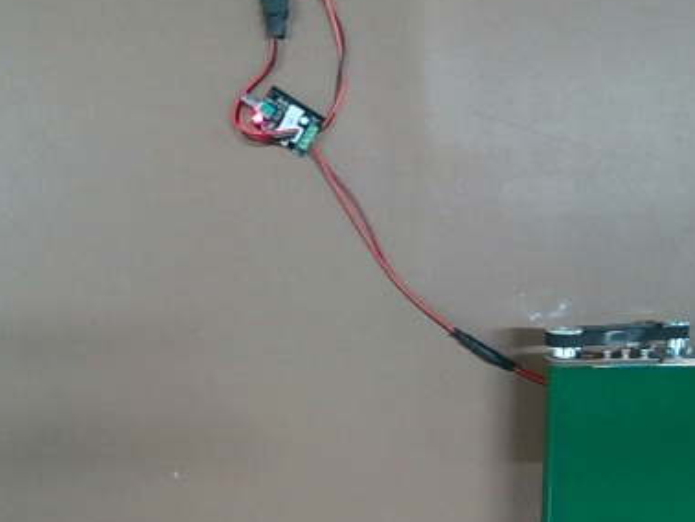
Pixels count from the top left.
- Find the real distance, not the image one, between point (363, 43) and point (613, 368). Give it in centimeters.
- ~31.6 centimeters
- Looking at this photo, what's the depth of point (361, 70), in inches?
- ~22.9 inches
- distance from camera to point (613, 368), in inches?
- ~21.1 inches
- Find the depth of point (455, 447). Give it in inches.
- ~23.8 inches
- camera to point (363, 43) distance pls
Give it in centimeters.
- ~58.0 centimeters
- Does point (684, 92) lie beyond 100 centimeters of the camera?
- no
